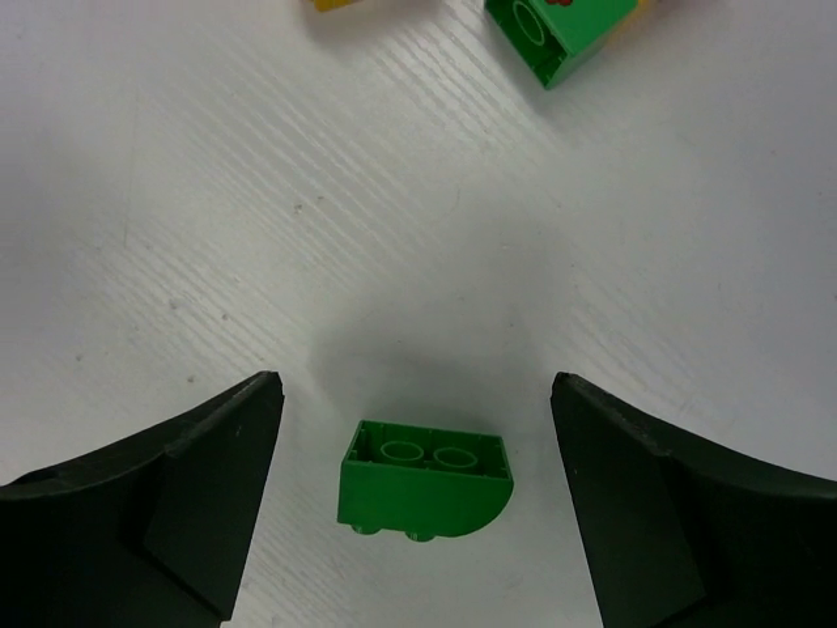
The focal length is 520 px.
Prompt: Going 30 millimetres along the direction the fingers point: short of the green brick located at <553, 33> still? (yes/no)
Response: yes

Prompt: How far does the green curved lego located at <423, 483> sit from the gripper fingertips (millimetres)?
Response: 27

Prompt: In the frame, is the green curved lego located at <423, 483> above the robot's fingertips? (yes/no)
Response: no

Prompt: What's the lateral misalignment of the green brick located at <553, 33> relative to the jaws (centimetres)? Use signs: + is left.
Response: -3.3

